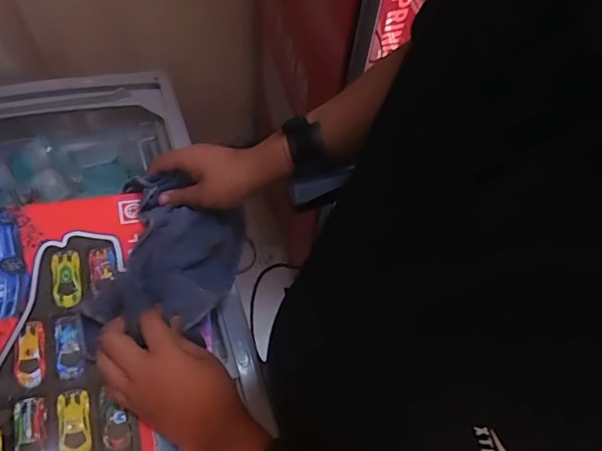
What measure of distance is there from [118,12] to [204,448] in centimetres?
143.0

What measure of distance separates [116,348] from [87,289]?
11.5 centimetres

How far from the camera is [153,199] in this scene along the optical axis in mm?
569

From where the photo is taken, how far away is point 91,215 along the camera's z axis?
1.815 feet

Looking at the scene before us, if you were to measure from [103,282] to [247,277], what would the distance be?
229 mm

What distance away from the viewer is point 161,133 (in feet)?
3.11

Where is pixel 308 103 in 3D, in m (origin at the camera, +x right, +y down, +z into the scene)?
(0.008, -0.240, 0.989)

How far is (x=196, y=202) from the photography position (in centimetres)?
56.5

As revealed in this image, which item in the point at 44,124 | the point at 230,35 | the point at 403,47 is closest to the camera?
the point at 403,47

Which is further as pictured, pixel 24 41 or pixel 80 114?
pixel 24 41

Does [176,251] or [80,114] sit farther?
[80,114]

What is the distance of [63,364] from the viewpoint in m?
0.47

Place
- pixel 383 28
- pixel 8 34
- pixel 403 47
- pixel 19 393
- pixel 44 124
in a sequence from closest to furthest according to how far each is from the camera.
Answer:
pixel 19 393 < pixel 403 47 < pixel 383 28 < pixel 44 124 < pixel 8 34

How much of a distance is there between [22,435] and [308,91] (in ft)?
2.49

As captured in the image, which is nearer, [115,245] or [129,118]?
[115,245]

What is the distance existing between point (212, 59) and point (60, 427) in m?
1.57

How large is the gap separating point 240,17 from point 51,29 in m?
0.68

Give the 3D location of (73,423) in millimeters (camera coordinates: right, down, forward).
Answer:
(-224, 194, 440)

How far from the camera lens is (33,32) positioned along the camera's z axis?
1275 mm

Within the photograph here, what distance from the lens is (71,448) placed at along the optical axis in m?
0.43

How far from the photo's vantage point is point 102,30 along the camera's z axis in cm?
143.3

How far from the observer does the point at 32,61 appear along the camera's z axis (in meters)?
1.31

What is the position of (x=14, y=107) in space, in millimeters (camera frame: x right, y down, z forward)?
(-509, -211, 810)
